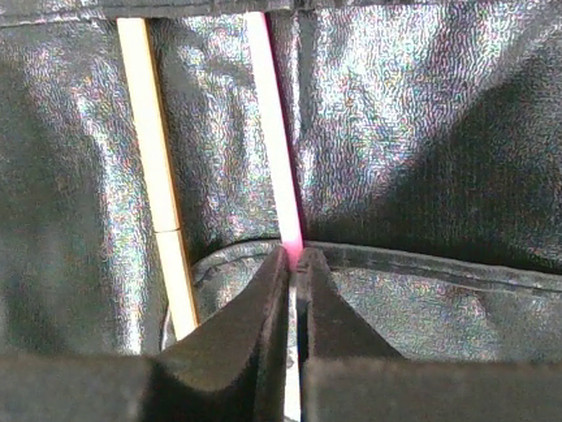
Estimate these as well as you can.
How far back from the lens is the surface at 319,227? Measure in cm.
roughly 14.4 cm
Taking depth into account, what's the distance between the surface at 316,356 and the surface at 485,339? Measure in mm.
roughly 77 mm
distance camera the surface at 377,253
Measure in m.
roughly 0.140 m
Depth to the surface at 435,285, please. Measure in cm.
roughly 13.8 cm
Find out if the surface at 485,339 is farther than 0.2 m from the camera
no
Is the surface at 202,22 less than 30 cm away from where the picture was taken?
yes
